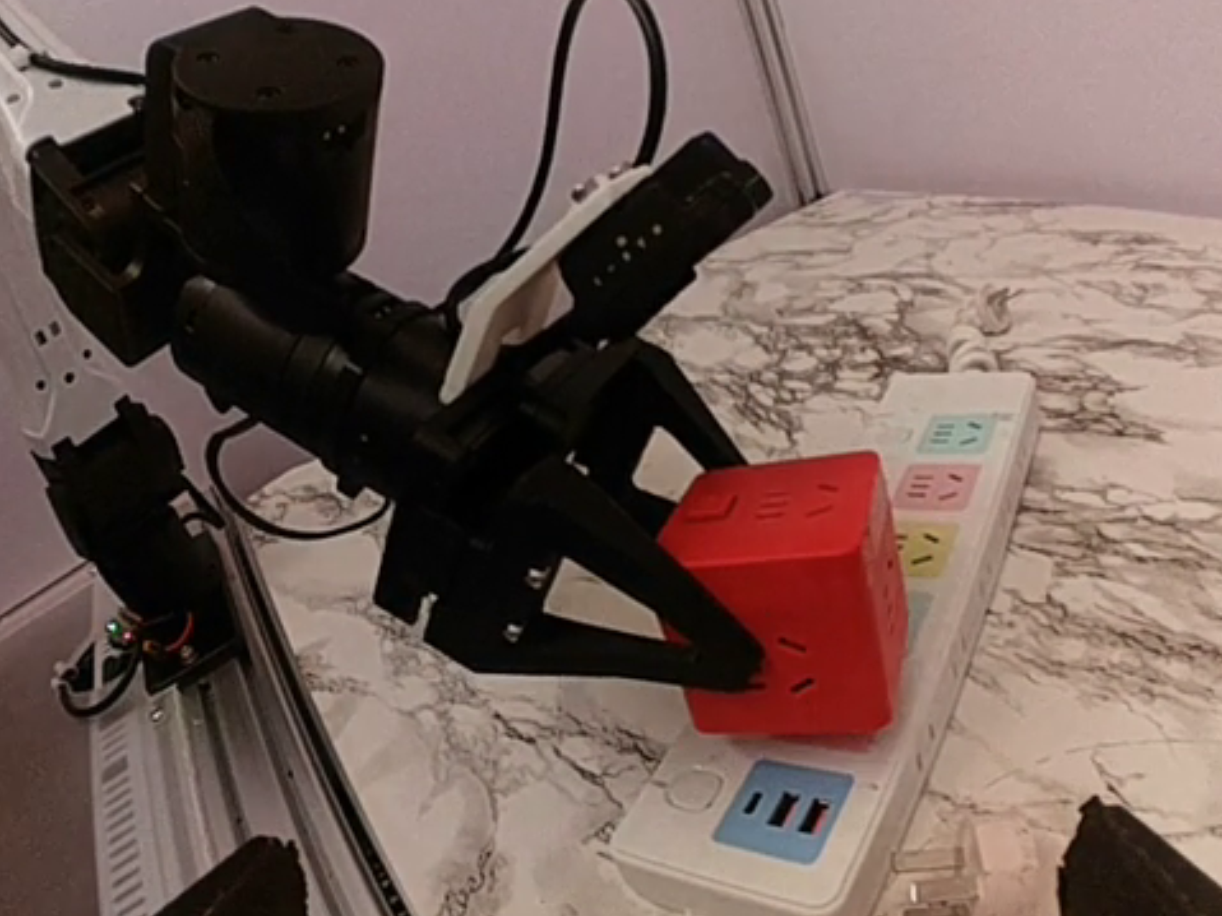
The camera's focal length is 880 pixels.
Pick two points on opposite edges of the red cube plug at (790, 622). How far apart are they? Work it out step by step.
True span ≈ 7.9 cm
Opposite edges: (771, 466), (804, 734)
Span in the image = √((804 - 771)² + (734 - 466)²) = 270 px
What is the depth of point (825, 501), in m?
0.23
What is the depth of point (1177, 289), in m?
0.51
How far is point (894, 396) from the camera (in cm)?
43.8
